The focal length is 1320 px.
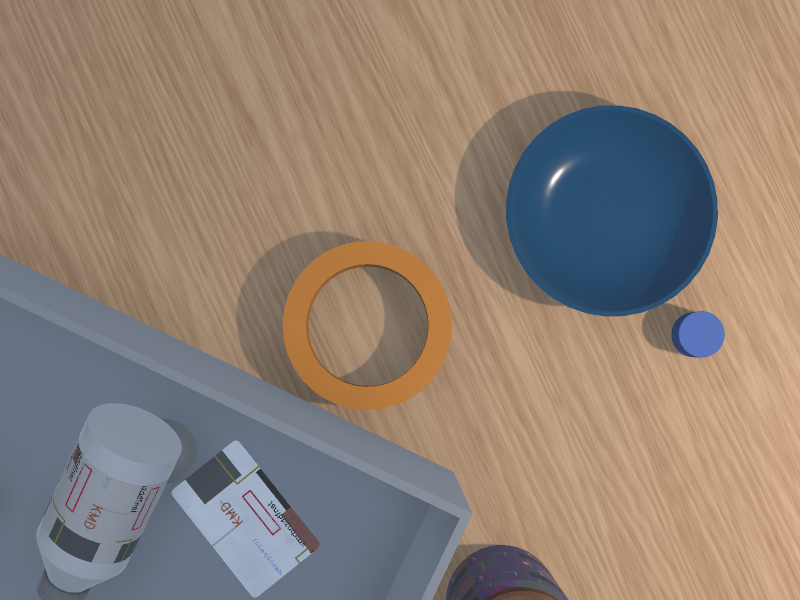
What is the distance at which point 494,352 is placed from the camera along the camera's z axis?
83.9 cm

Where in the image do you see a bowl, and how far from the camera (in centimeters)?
(611, 210), 83.9 centimeters

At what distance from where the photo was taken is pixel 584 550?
0.834m

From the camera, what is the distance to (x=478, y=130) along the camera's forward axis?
0.845 m

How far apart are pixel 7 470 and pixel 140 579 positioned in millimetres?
109

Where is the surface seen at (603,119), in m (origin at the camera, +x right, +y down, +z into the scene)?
(0.127, -0.113, 0.824)

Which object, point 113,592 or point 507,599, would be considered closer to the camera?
point 507,599

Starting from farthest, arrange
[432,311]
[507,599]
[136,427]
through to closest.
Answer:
[432,311], [136,427], [507,599]

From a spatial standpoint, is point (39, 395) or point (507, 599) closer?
point (507, 599)

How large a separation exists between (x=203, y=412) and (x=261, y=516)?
0.246ft

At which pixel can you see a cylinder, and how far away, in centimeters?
(698, 334), 81.7 centimeters

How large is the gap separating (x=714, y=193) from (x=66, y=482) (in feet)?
1.395

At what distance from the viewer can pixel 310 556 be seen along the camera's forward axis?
0.830m

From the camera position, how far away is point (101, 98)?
2.774 ft

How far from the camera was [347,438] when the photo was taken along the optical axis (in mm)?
701

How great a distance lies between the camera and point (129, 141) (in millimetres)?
844

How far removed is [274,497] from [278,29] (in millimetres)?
299

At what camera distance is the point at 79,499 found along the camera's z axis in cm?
74.8

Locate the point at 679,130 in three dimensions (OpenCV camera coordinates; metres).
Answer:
(0.173, -0.105, 0.816)
